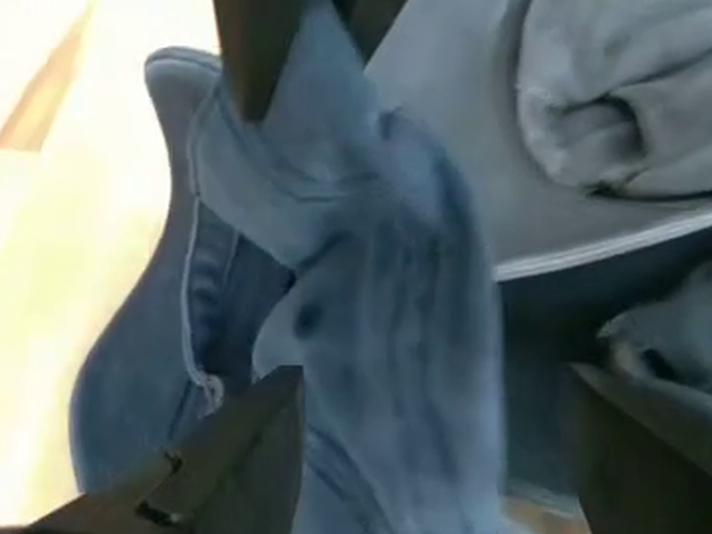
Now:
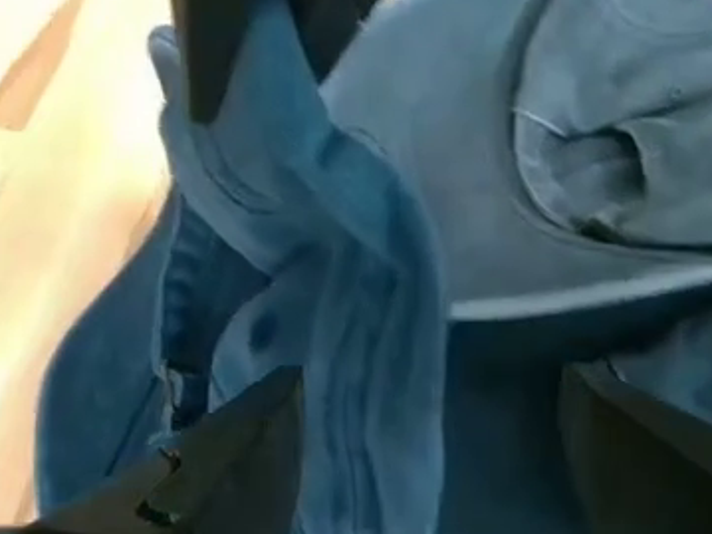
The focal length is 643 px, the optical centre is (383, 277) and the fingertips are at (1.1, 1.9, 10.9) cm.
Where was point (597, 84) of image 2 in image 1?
[592, 55]
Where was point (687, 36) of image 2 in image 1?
[671, 3]
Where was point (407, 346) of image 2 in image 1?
[460, 305]
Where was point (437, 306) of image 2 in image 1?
[485, 265]
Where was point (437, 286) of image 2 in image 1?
[483, 246]
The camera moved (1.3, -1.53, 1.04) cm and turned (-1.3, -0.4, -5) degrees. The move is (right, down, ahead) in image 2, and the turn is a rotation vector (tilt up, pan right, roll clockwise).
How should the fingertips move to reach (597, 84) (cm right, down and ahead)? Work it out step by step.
Match in image 1: (592, 55)
Lens distortion: small
Without the rotation = (592, 55) rotated by (1.3, 0.4, 5) degrees = (618, 58)
Disparity in y = 58 - 84 = -26 px
Pixels from centre = 58 - 277 = -219 px
Depth = (focal length * move down - pixels from centre * move ahead) / disparity = (643 * (-1.53) - (-219) * 1.04) / (-26) = (-983.79 - (-227.76)) / (-26) = -756.03 / (-26) = 29.1 cm
Right of the camera = (x - centre x) * depth / focal length = (597 - 383) * 29.1 / 643 = 9.7 cm
Down from the camera = (y - centre y) * depth / focal length = (84 - 277) * 29.1 / 643 = -8.7 cm
From the fingertips = (right, down, depth) - fingertips = (9.7, -8.7, 29.1) - (1.1, 1.9, 10.9) = (8.6, -10.6, 18.2) cm
Between the fingers? no
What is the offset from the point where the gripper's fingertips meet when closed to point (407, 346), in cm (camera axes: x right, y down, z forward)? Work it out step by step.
Match in image 1: (460, 305)
Lens distortion: small
Without the rotation = (460, 305) rotated by (1.3, 0.4, 5) degrees = (462, 297)
Disparity in x = 462 - 407 = 55 px
Pixels from centre = 462 - 383 = 79 px
Depth = (focal length * move right - pixels from centre * move ahead) / disparity = (643 * 1.3 - 79 * 1.04) / 55 = (835.9 - 82.16) / 55 = 753.74 / 55 = 13.7 cm
Right of the camera = (x - centre x) * depth / focal length = (407 - 383) * 13.7 / 643 = 0.5 cm
Down from the camera = (y - centre y) * depth / focal length = (346 - 277) * 13.7 / 643 = 1.5 cm
From the fingertips = (right, down, depth) - fingertips = (0.5, 1.5, 13.7) - (1.1, 1.9, 10.9) = (-0.6, -0.4, 2.8) cm
Between the fingers? no
